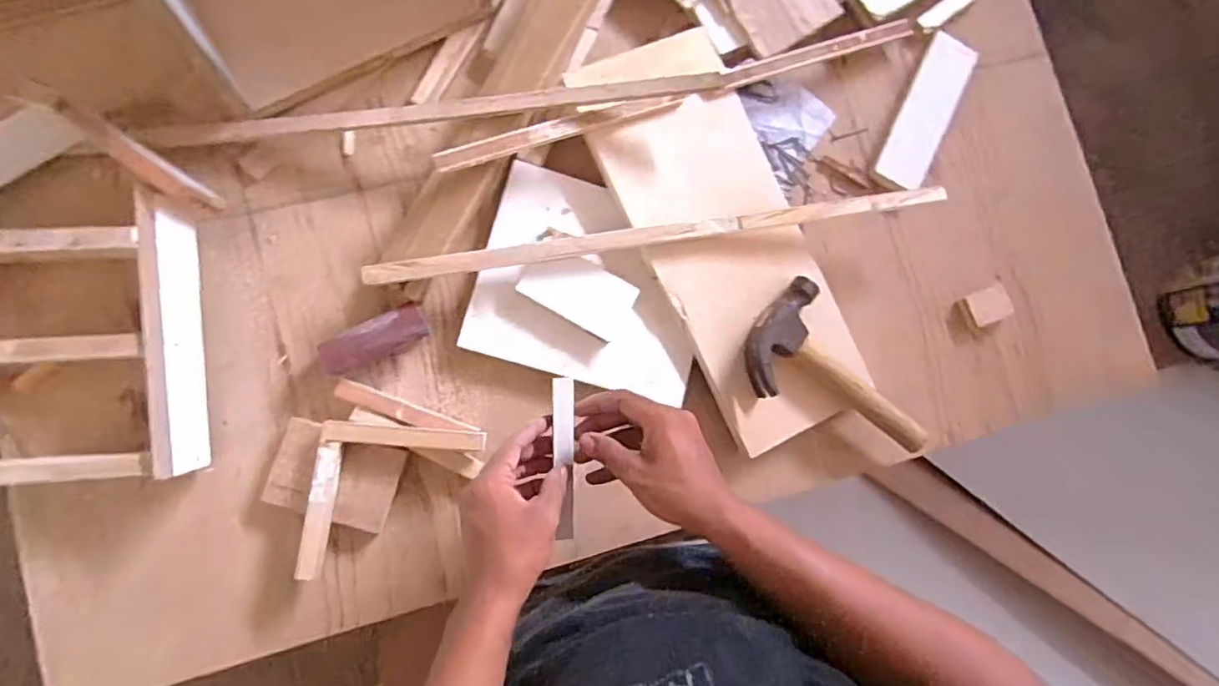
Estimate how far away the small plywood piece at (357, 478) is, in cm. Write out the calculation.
Opposite edges: (279, 445), (399, 484)
True size ≈ 12.1 cm
Size in the image = √((399 - 279)² + (484 - 445)²) = 126 px
Focal length ≈ 600 px
Depth = focal length × true size / size in the image = 600 × 12.1 / 126 = 57.6 cm
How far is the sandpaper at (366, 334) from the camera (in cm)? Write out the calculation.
Opposite edges: (319, 364), (426, 318)
True size ≈ 11.6 cm
Size in the image = √((426 - 319)² + (364 - 318)²) = 116 px
Depth = focal length × true size / size in the image = 600 × 11.6 / 116 = 60.0 cm
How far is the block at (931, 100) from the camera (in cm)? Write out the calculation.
Opposite edges: (959, 40), (892, 187)
True size ≈ 18.8 cm
Size in the image = √((959 - 892)² + (187 - 40)²) = 162 px
Depth = focal length × true size / size in the image = 600 × 18.8 / 162 = 69.6 cm
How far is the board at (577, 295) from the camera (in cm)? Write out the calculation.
Opposite edges: (525, 267), (635, 328)
True size ≈ 12.8 cm
Size in the image = √((635 - 525)² + (328 - 267)²) = 126 px
Depth = focal length × true size / size in the image = 600 × 12.8 / 126 = 61.0 cm
